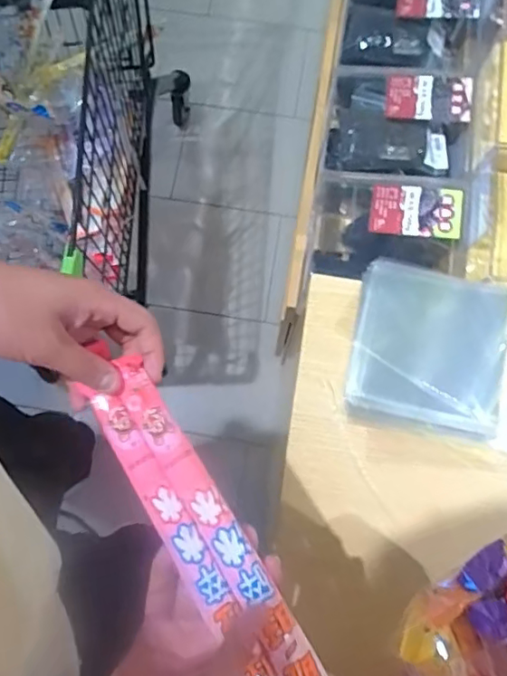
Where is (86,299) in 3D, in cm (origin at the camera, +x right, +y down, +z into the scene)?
(-11.2, -2.6, 37.3)

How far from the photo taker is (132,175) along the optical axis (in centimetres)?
96.1

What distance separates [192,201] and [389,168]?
0.782 meters

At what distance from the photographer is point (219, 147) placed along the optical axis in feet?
4.849

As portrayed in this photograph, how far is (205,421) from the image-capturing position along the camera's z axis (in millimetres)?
1379

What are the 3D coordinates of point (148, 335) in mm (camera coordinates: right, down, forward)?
(-76, -2, 403)

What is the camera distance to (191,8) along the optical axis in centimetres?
153.3

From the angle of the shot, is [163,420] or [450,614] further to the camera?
[163,420]

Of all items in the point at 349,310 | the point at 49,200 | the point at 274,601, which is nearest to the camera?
the point at 274,601

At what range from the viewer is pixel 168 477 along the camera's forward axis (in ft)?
1.274

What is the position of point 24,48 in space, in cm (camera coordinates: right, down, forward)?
(-42.2, -53.5, 99.6)

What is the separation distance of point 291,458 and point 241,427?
30.75 inches

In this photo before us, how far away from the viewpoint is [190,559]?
1.246ft

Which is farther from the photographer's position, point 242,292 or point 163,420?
point 242,292

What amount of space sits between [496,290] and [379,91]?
383mm

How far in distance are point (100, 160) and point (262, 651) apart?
2.484ft

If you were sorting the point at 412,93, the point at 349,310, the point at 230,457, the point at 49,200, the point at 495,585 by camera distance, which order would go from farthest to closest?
the point at 230,457 → the point at 49,200 → the point at 412,93 → the point at 349,310 → the point at 495,585

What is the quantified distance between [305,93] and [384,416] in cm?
116.4

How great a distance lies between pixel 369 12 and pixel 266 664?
843 mm

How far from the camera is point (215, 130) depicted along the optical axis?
1.504 m

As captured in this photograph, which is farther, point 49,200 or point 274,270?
point 274,270

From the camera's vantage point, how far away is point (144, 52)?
3.325 ft

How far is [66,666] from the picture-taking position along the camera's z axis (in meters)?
0.459
